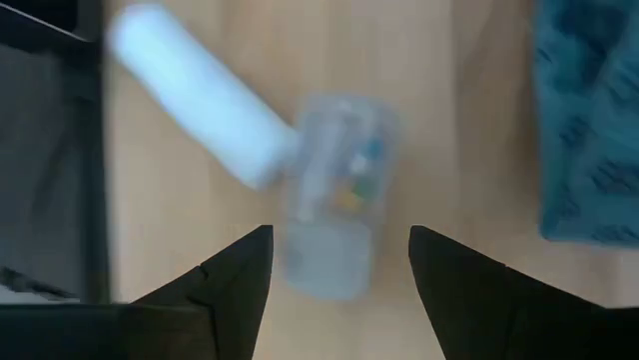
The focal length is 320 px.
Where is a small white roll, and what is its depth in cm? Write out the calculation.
Position in the image: (216, 108)
Opposite edges: (175, 118), (224, 66)
Apparent size = √((224 − 175)² + (118 − 66)²) = 71 px
Real size ≈ 2.7 cm
Distance = focal length × real size / apparent size = 320 × 2.7 / 71 = 12.2 cm
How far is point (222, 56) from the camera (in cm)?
13.7
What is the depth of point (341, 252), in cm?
10.8
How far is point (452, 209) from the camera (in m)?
0.119
